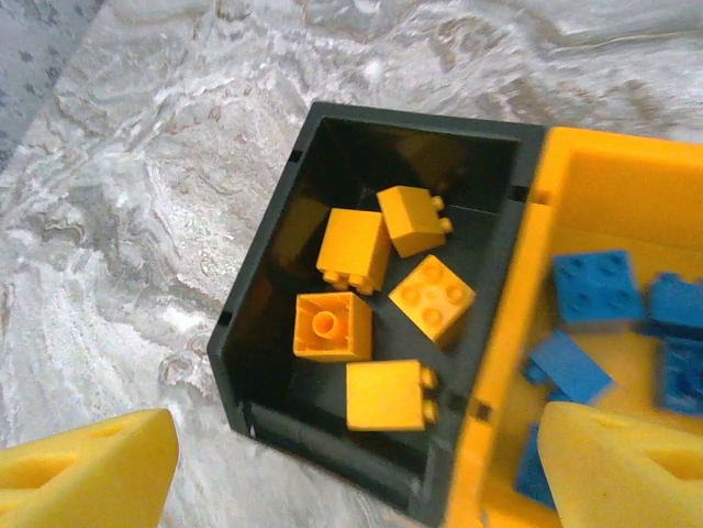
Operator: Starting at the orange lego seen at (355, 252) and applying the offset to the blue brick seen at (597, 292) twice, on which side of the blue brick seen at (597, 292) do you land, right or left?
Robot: right
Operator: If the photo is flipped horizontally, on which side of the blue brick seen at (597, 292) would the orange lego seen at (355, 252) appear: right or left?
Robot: right
